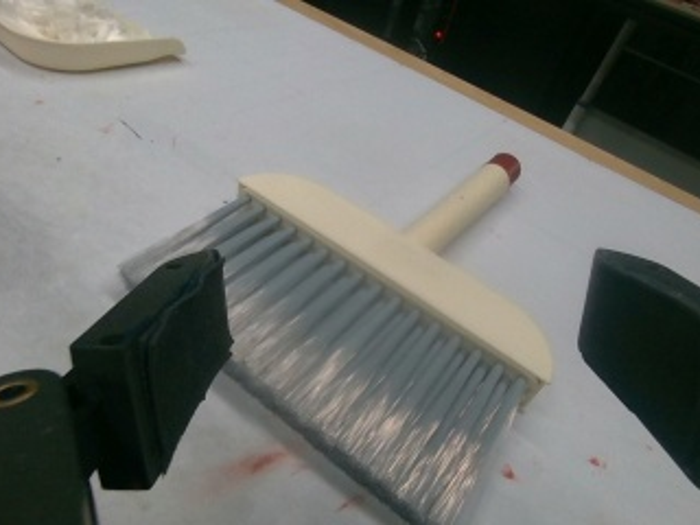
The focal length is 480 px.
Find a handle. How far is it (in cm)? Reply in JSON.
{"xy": [477, 191], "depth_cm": 27.6}
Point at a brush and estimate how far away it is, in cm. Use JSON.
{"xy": [394, 359], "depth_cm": 17.9}
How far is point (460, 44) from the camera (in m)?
1.897
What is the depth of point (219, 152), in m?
0.277
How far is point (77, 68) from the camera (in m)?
0.300
